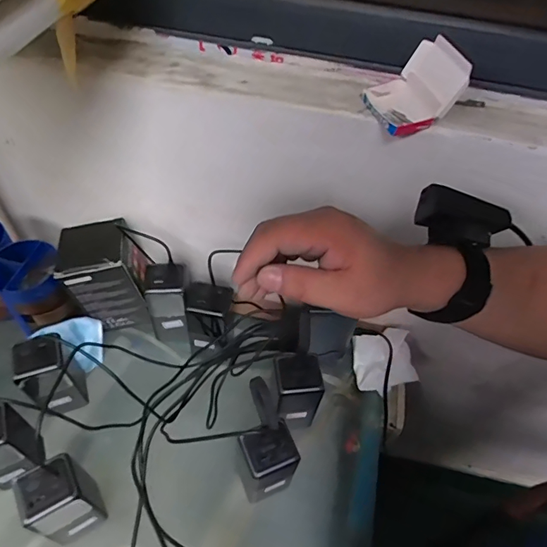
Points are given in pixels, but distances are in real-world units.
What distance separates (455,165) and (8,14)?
0.394 metres

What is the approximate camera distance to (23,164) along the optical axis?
1.962ft

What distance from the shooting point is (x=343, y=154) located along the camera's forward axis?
46.9 centimetres

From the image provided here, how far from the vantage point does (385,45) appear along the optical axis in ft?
1.587

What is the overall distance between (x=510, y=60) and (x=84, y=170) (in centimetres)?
51.8

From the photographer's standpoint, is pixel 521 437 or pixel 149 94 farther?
pixel 521 437

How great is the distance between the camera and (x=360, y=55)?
49.9 cm

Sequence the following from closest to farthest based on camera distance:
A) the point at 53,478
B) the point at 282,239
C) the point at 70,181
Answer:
the point at 282,239 → the point at 53,478 → the point at 70,181

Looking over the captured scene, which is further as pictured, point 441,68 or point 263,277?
point 441,68

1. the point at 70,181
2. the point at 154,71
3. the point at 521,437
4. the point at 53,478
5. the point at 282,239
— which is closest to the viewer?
the point at 282,239

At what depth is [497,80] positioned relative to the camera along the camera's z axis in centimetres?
47.8

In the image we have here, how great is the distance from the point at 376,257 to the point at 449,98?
21.5 cm

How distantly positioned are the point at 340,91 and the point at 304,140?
0.207 feet

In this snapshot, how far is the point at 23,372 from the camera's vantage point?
487 mm

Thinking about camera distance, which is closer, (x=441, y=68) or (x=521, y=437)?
(x=441, y=68)

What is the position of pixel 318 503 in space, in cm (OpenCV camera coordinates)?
(6.6, 33.9, 65.6)

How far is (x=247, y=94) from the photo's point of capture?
45.4cm

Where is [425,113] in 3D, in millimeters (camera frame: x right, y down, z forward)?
(150, -157, 439)

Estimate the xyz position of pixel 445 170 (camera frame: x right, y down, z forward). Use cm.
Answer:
(18.0, -10.7, 46.4)

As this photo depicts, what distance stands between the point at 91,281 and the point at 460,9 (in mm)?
529

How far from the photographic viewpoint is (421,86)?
0.443m

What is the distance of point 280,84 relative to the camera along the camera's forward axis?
1.518 ft

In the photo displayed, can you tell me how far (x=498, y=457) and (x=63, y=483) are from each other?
3.103 ft
